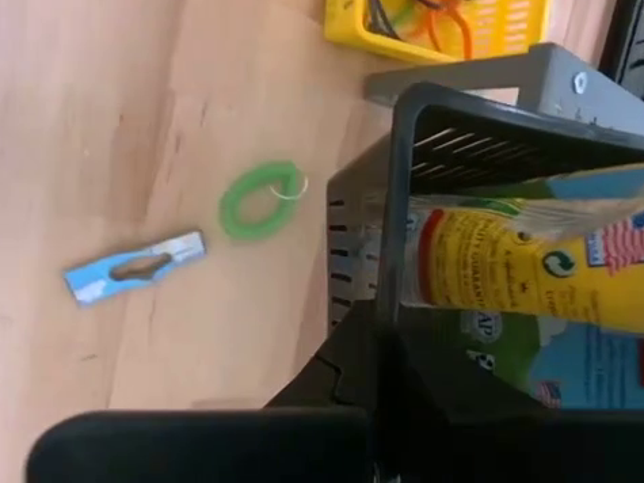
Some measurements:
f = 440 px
How far do you reckon pixel 370,343 is from the small blue strip located at 134,265 (millimetres)? Just the number. 194
What is the direct line distance between pixel 292,111 and pixel 21,400 (millimetres)? Just the number. 214
Depth to the small blue strip located at 134,265, please. Report lengths in millimetres. Just the number. 241
Pixel 258,159 is how far from pixel 351,244 (millimetres)? Just the number. 153
